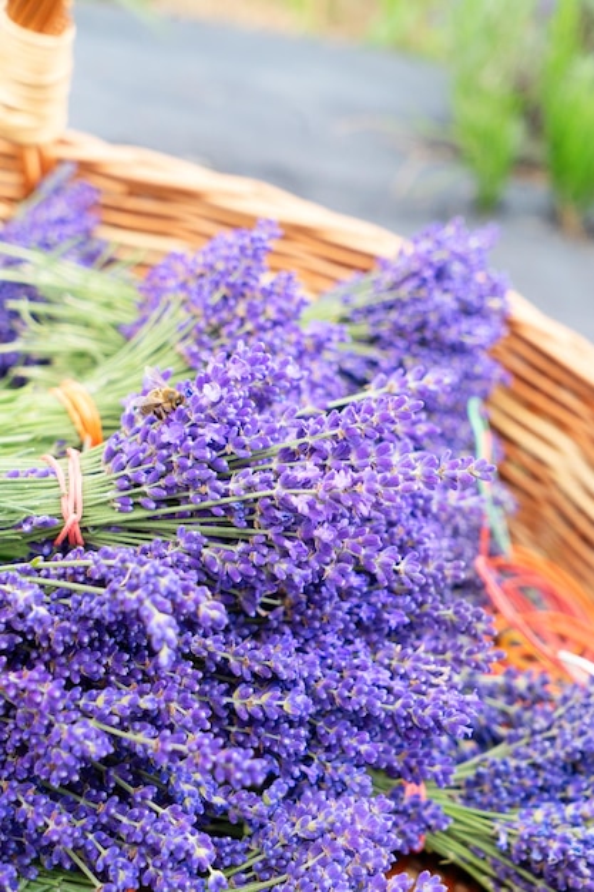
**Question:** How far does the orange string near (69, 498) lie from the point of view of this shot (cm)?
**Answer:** Maybe 55.8 centimetres.

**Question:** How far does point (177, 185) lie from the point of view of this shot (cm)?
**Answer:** Maybe 83.4 centimetres.

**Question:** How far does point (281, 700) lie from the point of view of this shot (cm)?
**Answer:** Maybe 54.9 centimetres.

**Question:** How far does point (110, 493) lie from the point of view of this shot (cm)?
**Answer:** Maybe 55.2 centimetres.

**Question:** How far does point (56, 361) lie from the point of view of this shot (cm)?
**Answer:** Maybe 72.7 centimetres.

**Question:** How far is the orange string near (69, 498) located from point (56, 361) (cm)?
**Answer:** They're about 18.3 centimetres apart.

